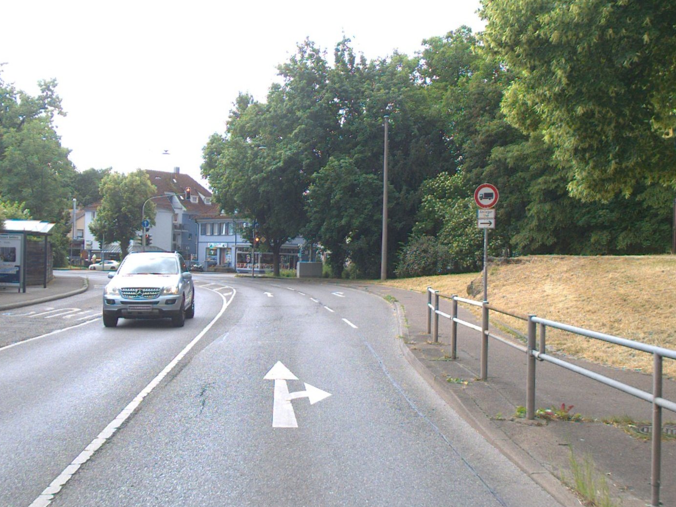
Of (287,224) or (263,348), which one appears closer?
(263,348)

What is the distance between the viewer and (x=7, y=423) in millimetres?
7491

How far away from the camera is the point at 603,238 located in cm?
4253

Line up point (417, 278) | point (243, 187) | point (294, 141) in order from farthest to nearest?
point (243, 187) → point (294, 141) → point (417, 278)

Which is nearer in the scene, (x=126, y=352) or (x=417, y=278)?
(x=126, y=352)

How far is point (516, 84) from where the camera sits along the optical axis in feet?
36.1

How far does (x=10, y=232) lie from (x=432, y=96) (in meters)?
35.8

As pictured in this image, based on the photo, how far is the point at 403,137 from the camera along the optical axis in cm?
5372

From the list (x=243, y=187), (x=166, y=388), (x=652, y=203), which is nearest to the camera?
(x=166, y=388)

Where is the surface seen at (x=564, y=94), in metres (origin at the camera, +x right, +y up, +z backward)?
(3.09, 2.08, -10.96)

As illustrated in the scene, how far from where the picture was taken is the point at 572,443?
258 inches

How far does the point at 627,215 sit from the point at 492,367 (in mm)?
33900

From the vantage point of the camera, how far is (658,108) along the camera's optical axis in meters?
12.5

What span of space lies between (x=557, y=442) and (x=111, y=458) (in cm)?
371

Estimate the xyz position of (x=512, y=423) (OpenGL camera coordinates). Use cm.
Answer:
(163, -151, -743)

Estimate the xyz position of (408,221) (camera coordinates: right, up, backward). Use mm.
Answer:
(4672, 2031, -52689)

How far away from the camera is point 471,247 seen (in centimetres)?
4875

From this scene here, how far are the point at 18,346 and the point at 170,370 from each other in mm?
4551

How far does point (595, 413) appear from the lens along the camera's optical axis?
793cm

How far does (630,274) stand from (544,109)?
11632 millimetres

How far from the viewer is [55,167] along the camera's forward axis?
41392mm

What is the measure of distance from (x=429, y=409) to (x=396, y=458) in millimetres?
2119

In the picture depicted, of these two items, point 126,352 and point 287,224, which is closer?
point 126,352
